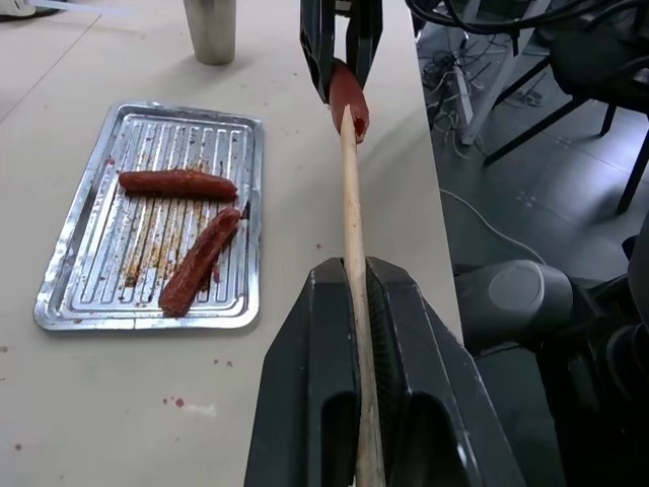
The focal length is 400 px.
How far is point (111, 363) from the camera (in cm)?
23.1
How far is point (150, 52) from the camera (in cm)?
45.0
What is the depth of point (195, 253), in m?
0.267
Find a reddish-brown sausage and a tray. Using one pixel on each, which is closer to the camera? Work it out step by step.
Reddish-brown sausage: pixel (176, 296), depth ≈ 24.9 cm
Tray: pixel (123, 244), depth ≈ 28.0 cm
Comparison: 24.9 < 28.0
Closer to the camera: reddish-brown sausage
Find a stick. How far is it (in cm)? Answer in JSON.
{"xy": [368, 445], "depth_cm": 6.8}
